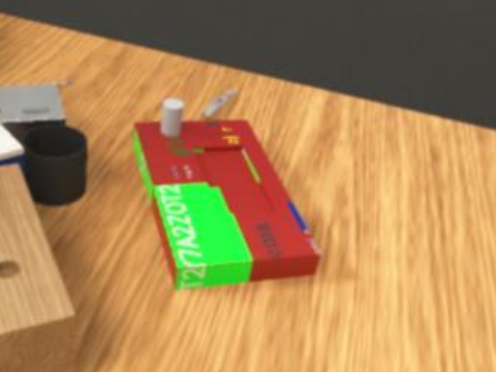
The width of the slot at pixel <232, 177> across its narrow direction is 2 in.
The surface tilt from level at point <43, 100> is 2 degrees.
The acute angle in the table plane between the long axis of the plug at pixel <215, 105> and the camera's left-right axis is 65 degrees.
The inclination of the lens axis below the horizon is 36 degrees.
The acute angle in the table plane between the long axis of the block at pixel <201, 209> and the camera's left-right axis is 73 degrees.
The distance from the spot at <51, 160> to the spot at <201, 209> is 4 in.
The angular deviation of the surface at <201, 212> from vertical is 90 degrees.
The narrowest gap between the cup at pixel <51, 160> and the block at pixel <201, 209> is 2 in.
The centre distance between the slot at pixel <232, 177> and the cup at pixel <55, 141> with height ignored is 5 in.
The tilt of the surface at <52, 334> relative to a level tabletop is 90 degrees.
